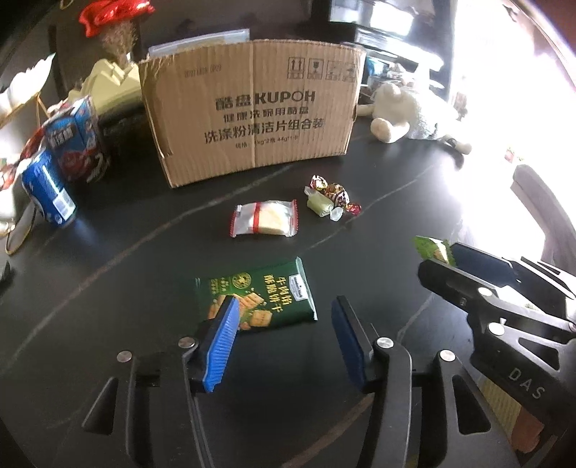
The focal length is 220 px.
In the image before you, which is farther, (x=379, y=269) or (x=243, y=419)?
(x=379, y=269)

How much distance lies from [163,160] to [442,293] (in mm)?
259

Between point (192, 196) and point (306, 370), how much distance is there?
8.13 inches

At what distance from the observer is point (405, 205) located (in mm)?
238

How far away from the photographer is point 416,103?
0.30 metres

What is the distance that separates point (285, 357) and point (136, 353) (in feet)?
0.39

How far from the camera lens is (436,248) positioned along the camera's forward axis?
115 mm

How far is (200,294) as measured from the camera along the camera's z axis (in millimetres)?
161

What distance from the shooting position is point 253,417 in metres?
0.11

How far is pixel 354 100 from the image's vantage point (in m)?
0.21

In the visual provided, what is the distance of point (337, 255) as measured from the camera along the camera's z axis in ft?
0.63

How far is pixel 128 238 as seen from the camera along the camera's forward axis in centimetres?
19.0

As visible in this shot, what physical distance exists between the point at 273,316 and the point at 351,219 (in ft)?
0.42

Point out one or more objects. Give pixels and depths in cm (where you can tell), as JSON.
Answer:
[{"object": "dark green cracker packet", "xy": [257, 295], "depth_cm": 15.6}, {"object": "pale cake", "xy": [265, 218], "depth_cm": 19.9}, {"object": "blue carton", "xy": [76, 140]}, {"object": "open cardboard box", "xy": [252, 108], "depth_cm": 18.7}, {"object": "blue can", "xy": [49, 187]}]

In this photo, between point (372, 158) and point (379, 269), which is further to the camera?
point (372, 158)

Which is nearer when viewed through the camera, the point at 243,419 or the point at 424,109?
the point at 243,419

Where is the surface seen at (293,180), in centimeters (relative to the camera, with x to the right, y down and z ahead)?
(0.9, -7.4, 24.8)

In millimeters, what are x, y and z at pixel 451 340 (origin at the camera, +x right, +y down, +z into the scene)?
(151, 87, 144)
